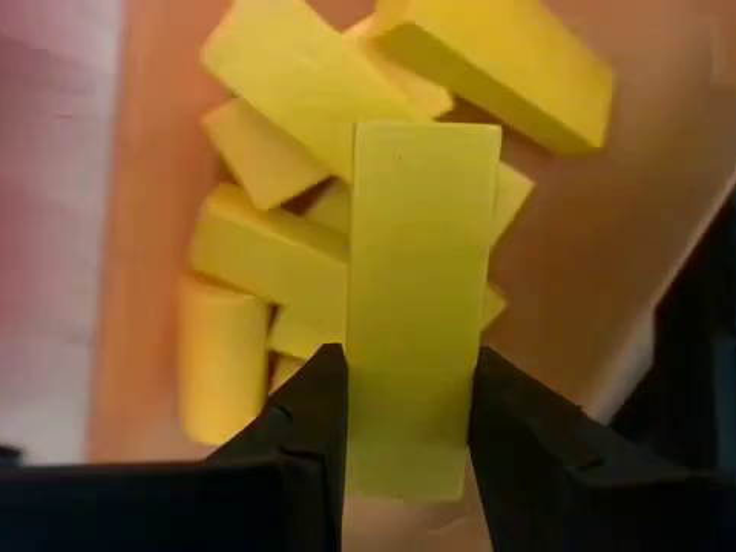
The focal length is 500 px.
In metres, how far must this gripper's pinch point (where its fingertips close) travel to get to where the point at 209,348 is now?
0.072

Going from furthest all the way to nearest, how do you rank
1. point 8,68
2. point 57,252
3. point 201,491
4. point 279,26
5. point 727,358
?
point 57,252 → point 8,68 → point 727,358 → point 279,26 → point 201,491

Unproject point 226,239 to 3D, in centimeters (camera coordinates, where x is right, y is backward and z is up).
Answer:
(-3.9, -13.5, 1.0)

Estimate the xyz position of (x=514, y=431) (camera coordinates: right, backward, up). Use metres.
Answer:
(0.022, -0.074, -0.023)

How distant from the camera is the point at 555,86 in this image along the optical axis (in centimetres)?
13.4

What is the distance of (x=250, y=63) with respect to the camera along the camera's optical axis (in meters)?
0.109

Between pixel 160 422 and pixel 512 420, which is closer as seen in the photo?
pixel 512 420

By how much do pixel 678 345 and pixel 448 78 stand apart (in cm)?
9.6

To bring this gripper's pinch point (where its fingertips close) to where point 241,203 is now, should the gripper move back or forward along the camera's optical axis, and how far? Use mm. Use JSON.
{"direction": "forward", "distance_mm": 26}

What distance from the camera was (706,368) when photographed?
12.9 centimetres

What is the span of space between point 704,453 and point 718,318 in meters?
0.035

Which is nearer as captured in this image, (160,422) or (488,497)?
(488,497)

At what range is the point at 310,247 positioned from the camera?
0.141m

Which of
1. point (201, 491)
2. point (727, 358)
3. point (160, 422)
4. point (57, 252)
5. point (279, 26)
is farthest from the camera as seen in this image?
point (160, 422)

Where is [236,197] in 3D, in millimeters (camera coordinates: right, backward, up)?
(-36, -137, 22)

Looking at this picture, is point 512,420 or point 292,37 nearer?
point 512,420

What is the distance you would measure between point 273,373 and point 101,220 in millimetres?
83

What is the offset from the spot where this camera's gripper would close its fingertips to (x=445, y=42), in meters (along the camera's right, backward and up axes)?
(0.007, -0.003, 0.072)

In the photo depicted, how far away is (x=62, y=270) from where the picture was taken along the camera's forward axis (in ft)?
0.603

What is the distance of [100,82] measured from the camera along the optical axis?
0.157 metres

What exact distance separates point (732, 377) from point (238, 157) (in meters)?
0.139

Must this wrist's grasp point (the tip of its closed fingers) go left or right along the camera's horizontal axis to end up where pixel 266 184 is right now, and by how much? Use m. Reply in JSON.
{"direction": "left", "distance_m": 0.037}

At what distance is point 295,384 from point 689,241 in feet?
0.343

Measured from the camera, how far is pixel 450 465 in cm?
9.2

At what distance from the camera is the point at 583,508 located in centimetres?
5.6

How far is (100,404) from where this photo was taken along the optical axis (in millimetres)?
211

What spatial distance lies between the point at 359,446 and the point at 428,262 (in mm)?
36
